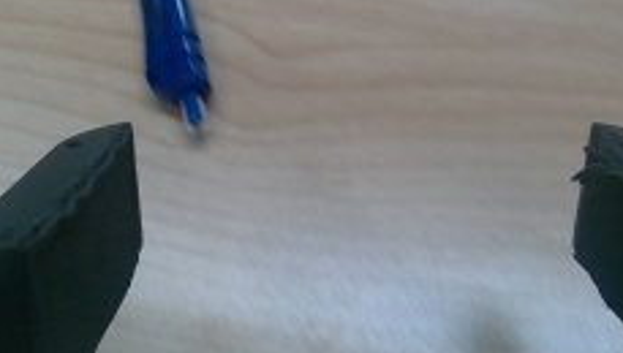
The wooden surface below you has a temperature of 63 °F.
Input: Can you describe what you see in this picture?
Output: A blue pen lies partly in view on a pale wood-grain surface, with two dark gripper fingers at the left and right edges.
Input: In this picture, how far from the camera is point (x=265, y=139) in inches? Tell me briefly.
Output: In camera coordinates, point (x=265, y=139) has a depth of 5.9 in.
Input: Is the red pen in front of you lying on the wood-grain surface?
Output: There is a pen on the wood-grain surface, but it is blue, not red.
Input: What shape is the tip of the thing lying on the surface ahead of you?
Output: It narrows to a small, thin point.
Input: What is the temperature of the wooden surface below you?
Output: The wooden surface is at 63 °F.
Input: How long would a straight line from the pen seen at (x=167, y=1) to point (x=276, y=281) be in inches? Answer in a sentence.
Output: Between the pen seen at (x=167, y=1) and point (x=276, y=281), the distance is 3.3 in.
